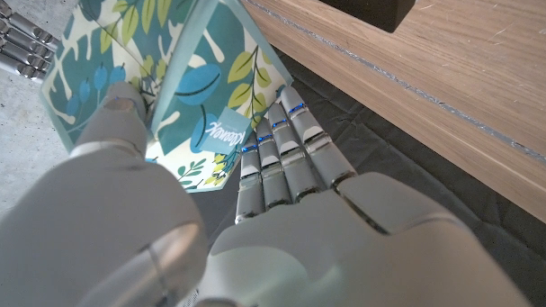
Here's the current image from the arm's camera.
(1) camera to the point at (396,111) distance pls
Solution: Measured from the camera, the point at (396,111) is 20.1 inches away.
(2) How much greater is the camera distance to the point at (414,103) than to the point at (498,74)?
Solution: From the camera, the point at (414,103) is more distant than the point at (498,74) by 7.4 inches.
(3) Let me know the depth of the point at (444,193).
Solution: Looking through the camera, the point at (444,193) is about 21.1 inches away.
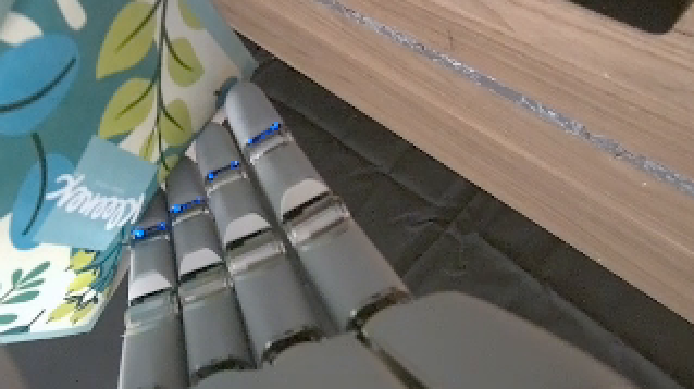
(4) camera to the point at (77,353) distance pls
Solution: Measured from the camera, the point at (77,353) is 30.0 inches away.
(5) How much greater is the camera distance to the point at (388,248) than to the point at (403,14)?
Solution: From the camera, the point at (388,248) is more distant than the point at (403,14) by 10.1 inches.
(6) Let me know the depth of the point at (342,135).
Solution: Looking through the camera, the point at (342,135) is about 30.3 inches away.
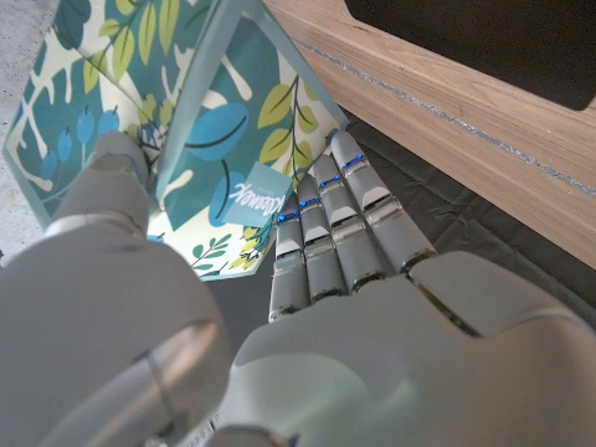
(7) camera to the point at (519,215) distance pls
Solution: Measured from the camera, the point at (519,215) is 20.0 inches away.
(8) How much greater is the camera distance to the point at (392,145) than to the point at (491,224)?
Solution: From the camera, the point at (392,145) is more distant than the point at (491,224) by 6.6 inches.
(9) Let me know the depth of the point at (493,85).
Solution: Looking through the camera, the point at (493,85) is about 11.1 inches away.
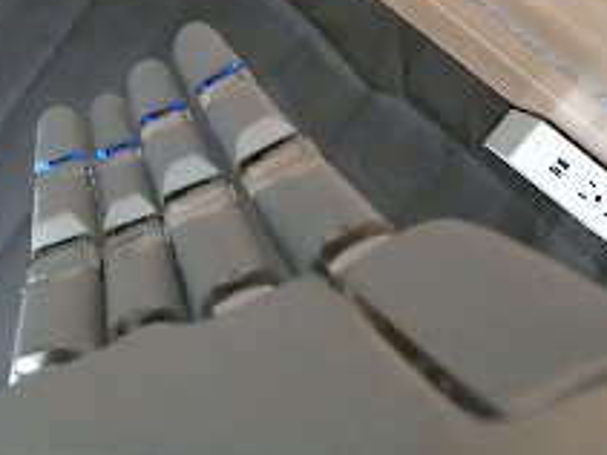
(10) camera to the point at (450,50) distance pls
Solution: Measured from the camera, the point at (450,50) is 27.0 inches away.
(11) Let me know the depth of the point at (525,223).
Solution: Looking through the camera, the point at (525,223) is about 30.1 inches away.
